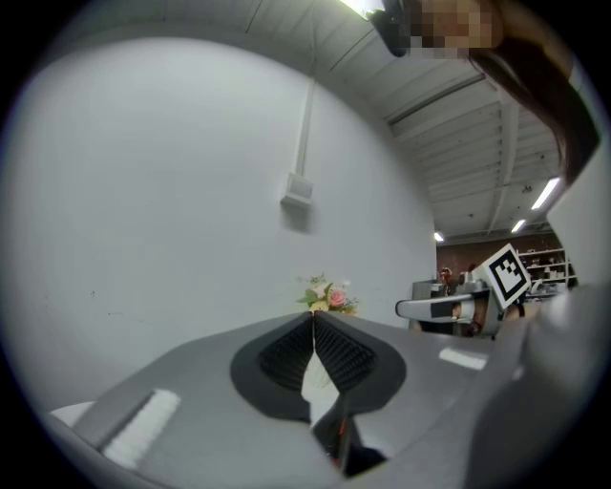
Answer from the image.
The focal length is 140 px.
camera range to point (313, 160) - 49 cm.
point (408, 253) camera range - 84 cm.
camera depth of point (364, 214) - 61 cm.
